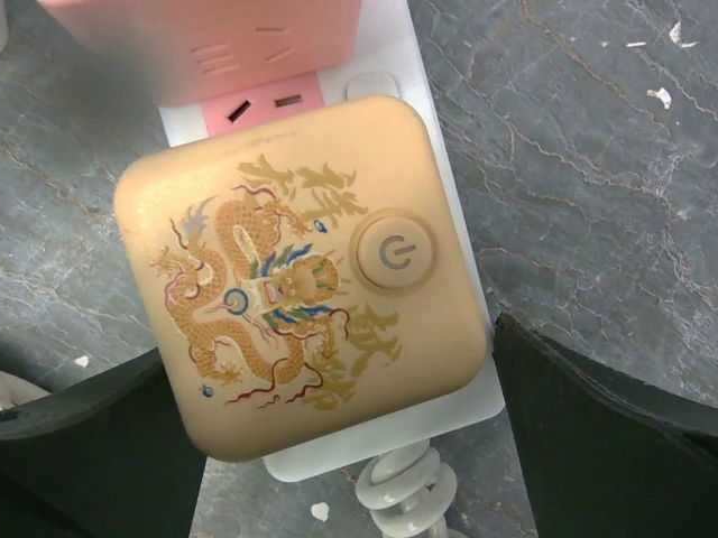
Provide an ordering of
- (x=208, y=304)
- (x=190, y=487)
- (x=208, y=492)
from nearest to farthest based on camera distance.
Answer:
(x=208, y=304) < (x=190, y=487) < (x=208, y=492)

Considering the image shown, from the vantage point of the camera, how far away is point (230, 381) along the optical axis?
0.263ft

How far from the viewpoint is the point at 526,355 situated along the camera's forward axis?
11.9cm

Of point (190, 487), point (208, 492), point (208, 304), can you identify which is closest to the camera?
point (208, 304)

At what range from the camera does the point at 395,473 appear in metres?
0.164

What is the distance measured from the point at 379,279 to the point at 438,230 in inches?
0.53

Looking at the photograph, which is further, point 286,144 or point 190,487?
point 190,487

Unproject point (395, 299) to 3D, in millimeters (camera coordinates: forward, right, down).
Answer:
(83, 6, 5)

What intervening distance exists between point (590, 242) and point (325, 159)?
0.139 metres

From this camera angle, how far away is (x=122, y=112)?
16.2cm

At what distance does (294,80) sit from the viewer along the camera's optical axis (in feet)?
0.443

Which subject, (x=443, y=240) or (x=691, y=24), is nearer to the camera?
(x=443, y=240)

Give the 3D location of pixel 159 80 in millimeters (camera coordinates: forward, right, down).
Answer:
(114, -47, -45)

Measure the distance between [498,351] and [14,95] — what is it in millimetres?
175

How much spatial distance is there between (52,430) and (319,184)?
5.3 centimetres

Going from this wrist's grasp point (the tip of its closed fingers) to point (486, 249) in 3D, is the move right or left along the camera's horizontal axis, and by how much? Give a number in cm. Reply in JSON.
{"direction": "right", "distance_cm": 4.6}

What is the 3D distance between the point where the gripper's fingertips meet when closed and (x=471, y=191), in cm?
6.7

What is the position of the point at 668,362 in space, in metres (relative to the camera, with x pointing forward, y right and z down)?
(0.189, 0.123, 0.037)

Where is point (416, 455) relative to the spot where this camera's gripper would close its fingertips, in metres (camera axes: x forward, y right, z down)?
(0.014, 0.019, 0.046)

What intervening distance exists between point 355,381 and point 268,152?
41 millimetres

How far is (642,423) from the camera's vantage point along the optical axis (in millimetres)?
70

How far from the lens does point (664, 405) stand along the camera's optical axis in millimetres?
80

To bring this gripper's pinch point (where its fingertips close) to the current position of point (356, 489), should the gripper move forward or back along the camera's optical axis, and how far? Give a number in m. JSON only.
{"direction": "forward", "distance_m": 0.024}

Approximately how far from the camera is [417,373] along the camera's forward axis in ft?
0.277

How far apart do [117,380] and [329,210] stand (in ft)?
0.178

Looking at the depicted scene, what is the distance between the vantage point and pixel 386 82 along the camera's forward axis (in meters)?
0.141

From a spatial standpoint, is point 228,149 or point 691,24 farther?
point 691,24
